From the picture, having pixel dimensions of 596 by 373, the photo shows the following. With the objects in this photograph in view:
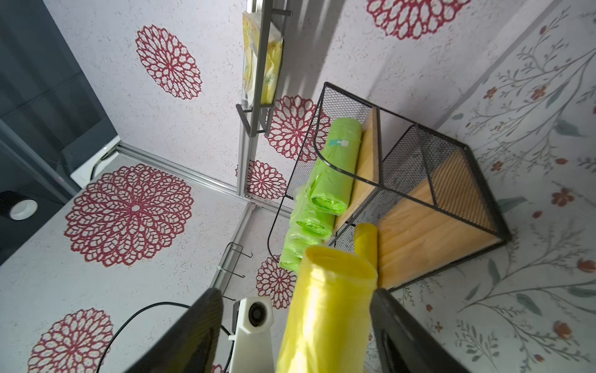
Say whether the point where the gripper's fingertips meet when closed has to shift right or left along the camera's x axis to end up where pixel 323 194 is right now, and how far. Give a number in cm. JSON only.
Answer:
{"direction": "right", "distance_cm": 3.5}

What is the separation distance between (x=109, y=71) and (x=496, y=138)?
90.9 cm

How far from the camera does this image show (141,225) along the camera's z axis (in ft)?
2.43

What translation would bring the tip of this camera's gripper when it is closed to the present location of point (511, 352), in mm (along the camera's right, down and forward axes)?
(207, 102, 105)

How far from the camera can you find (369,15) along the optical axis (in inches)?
14.66

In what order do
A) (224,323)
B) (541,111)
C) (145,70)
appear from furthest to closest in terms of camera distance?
(224,323)
(145,70)
(541,111)

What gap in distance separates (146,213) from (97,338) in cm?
35.2

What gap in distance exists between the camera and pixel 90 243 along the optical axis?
0.68 m

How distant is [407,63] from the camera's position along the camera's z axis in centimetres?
41.0

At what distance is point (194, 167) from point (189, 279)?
15.45 inches

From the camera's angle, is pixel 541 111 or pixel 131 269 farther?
pixel 131 269

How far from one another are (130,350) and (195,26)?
31.27 inches

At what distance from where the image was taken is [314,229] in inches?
12.82

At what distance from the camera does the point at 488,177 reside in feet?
0.93

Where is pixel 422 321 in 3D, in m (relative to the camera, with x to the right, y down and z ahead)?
(0.189, 0.192, 0.308)

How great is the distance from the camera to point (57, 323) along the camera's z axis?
0.57 metres

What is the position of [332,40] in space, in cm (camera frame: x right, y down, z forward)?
(7.3, -26.3, 41.5)

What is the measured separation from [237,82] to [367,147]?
39.3 cm

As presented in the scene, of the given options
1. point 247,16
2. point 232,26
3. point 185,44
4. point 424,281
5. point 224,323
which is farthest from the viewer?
point 224,323

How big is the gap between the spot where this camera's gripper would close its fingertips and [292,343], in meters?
0.07

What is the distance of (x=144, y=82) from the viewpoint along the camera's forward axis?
0.60 meters

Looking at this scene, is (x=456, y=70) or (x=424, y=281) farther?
(x=456, y=70)

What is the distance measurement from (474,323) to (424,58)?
15.95 inches

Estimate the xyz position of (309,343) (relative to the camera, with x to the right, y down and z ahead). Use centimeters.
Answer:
(0.8, 9.4, 13.0)

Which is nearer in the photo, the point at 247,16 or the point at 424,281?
the point at 424,281

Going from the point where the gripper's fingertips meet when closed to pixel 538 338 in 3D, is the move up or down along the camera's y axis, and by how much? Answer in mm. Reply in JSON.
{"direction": "down", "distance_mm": 80}

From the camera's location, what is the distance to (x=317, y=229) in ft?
1.05
